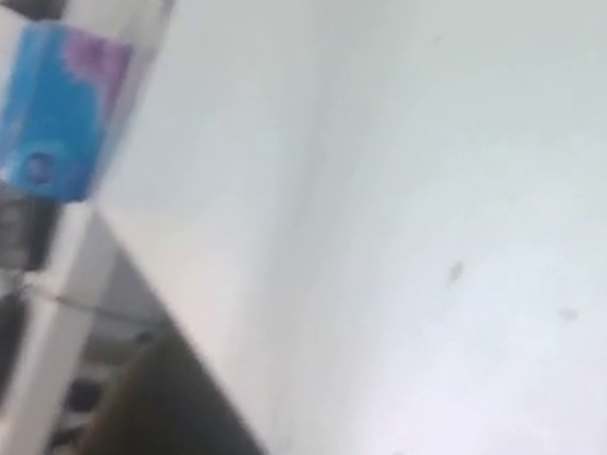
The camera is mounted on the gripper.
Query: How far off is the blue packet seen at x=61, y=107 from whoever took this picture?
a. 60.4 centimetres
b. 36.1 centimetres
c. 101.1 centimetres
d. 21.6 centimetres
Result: c
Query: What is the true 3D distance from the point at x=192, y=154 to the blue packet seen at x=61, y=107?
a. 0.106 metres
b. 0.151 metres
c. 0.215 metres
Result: c
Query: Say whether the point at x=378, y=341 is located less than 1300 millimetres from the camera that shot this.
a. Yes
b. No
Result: a
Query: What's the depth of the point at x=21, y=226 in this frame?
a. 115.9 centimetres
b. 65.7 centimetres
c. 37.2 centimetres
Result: a
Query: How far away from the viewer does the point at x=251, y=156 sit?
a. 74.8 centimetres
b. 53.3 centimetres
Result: a
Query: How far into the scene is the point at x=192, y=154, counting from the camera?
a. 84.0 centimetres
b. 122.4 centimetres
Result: a
